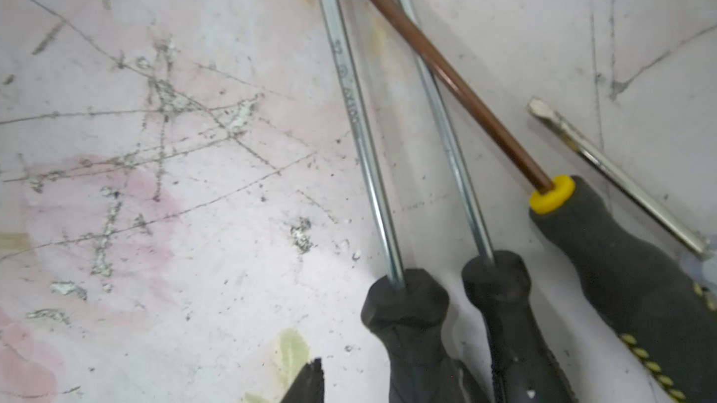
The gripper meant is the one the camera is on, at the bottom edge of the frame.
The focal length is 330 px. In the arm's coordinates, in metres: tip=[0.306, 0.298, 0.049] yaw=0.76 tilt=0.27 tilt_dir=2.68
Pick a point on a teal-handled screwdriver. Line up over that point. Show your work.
Teal-handled screwdriver: at (404, 305)
Where the gripper would land: (385, 351)
Gap right in the image ≈ 0.007 m
Gap up in the image ≈ 0.016 m
Image right, in the arm's axes = (cos(yaw), sin(yaw)) = (cos(0.76), sin(0.76)) = (0.725, 0.689)
Image up, in the arm's axes = (-sin(yaw), cos(yaw)) = (-0.689, 0.725)
Move = gap right · image right + gap up · image up = 0.007 · (0.725, 0.689) + 0.016 · (-0.689, 0.725) = (-0.006, 0.016) m
Goal = tip + move = (0.306, 0.298) + (-0.006, 0.016) = (0.300, 0.314) m
Distance to move = √((-0.006)² + 0.016²) = 0.017 m
Lined up to begin with (within 0.02 m)? 0.017 < 0.02, so yes
